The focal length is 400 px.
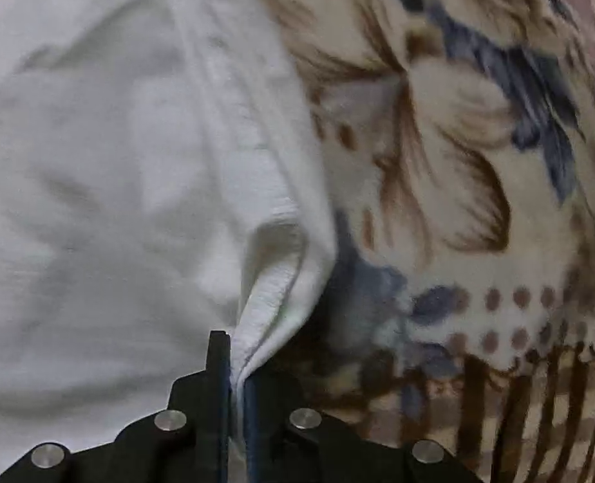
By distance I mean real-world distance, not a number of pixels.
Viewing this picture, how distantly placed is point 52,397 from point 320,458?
98 millimetres

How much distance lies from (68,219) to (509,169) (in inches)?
7.40

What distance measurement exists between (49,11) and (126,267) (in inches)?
4.41

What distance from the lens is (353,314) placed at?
0.456 feet

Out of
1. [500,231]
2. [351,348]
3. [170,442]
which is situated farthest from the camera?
[500,231]

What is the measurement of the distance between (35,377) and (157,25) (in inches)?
5.47

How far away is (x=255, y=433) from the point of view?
7.3 cm

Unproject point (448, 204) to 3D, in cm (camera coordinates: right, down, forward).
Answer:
(6.3, -1.5, 15.4)

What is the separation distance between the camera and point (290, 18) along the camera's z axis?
147 mm

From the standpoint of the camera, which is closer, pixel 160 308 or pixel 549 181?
pixel 160 308

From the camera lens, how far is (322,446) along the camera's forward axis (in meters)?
0.07

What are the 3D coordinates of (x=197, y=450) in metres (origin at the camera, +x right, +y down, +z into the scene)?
(-0.018, 0.041, 0.066)

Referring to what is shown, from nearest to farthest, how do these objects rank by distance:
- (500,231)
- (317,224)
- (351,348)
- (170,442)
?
(170,442), (317,224), (351,348), (500,231)

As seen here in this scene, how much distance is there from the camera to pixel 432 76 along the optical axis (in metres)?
0.16

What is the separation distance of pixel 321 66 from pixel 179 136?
65 mm

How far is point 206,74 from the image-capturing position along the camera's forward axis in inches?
4.77

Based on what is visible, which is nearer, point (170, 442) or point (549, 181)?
point (170, 442)

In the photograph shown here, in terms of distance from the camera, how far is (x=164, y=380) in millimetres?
121

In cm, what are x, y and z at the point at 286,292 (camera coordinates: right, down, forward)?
(-0.3, 1.3, 9.8)

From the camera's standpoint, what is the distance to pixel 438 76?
6.46 inches

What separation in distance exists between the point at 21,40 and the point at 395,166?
157mm

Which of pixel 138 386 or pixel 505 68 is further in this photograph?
pixel 505 68

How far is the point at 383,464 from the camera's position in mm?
67
